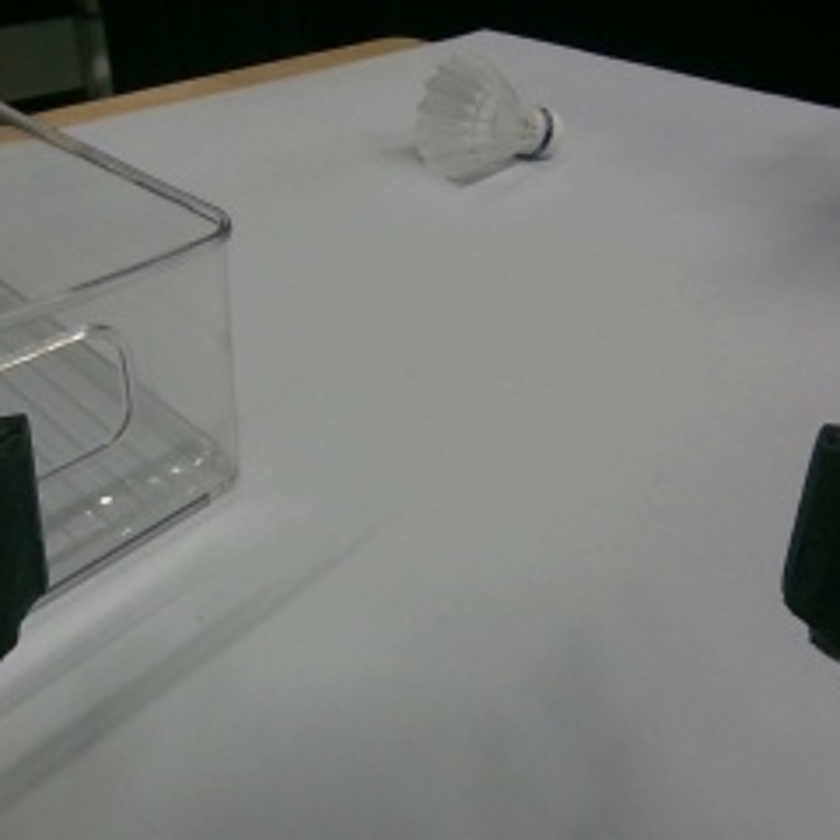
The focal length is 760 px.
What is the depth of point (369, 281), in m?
0.314
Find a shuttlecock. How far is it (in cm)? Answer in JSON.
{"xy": [484, 120], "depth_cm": 39.6}
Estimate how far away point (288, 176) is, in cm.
39.7
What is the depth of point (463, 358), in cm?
27.3
